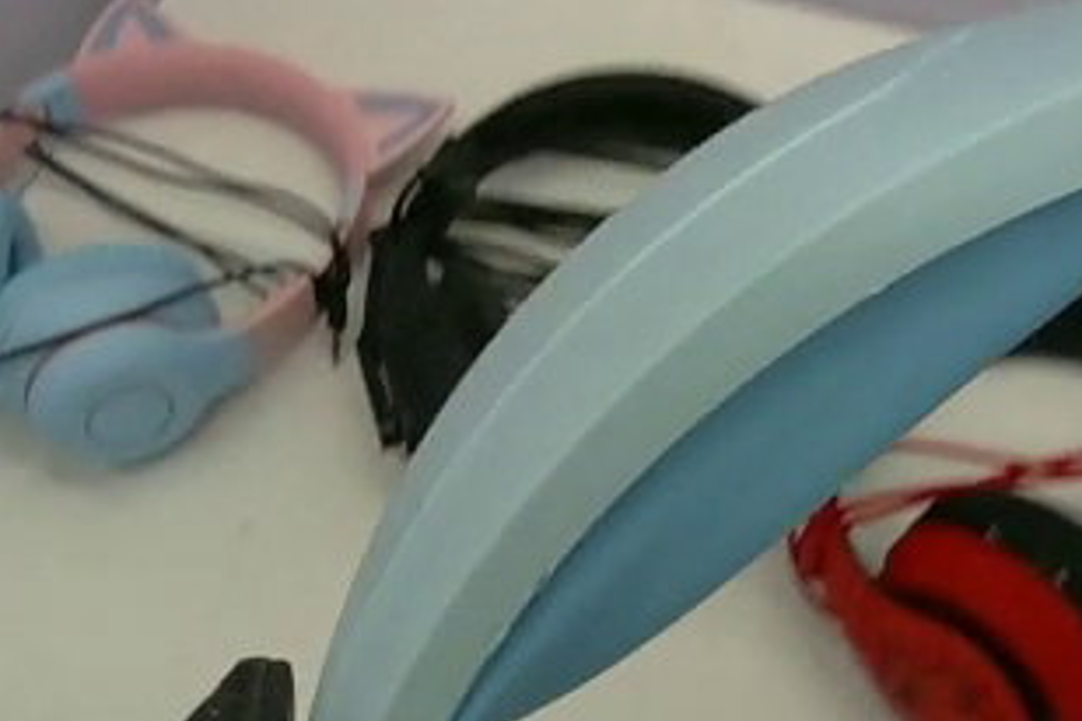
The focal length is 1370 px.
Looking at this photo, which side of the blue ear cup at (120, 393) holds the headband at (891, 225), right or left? right
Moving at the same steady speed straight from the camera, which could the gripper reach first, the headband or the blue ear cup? the headband
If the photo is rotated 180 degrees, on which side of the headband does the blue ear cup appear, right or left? right
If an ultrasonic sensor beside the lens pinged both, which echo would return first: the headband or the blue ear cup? the headband
